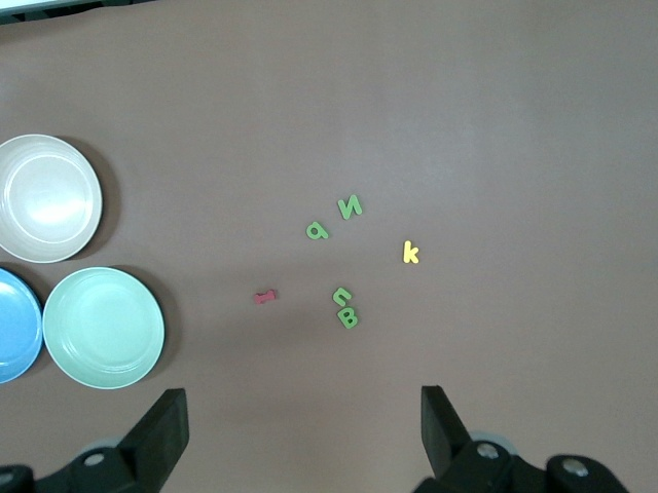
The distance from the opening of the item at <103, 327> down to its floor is 2 cm.
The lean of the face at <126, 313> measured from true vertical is 89 deg.
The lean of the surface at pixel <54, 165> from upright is 89 deg.
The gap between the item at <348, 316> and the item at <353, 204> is 14 cm.
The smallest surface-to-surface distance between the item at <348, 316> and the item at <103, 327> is 28 cm.
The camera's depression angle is 83 deg.
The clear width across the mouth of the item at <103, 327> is 18 cm.
